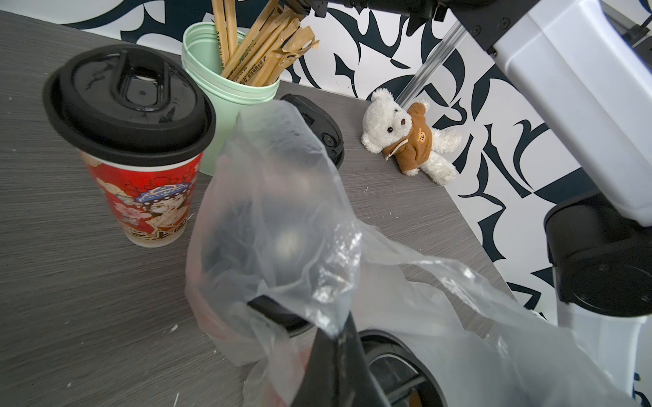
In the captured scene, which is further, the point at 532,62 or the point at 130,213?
the point at 130,213

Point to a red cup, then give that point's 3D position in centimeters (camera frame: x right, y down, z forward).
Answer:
[141,197], at (-14.6, 0.1, 17.4)

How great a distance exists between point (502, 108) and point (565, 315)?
56.3cm

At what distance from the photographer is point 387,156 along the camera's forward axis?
605mm

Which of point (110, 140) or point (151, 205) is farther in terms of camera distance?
point (151, 205)

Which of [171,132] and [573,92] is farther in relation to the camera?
[573,92]

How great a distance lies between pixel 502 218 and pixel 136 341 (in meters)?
0.800

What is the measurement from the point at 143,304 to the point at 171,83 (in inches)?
8.09

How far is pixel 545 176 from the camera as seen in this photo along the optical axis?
57.0 cm

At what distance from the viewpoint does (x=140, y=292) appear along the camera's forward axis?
233 millimetres

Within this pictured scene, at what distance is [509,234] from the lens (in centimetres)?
63.9

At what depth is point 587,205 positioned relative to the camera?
232 millimetres

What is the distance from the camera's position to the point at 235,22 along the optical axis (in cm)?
26.1

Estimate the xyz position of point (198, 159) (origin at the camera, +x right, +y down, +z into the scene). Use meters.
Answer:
(-0.104, -0.027, 0.177)

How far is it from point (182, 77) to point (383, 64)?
660 millimetres

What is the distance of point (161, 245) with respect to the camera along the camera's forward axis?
25.8cm

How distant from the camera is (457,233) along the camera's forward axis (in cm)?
60.5

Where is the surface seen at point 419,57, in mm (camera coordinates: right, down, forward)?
(280, -416, 732)
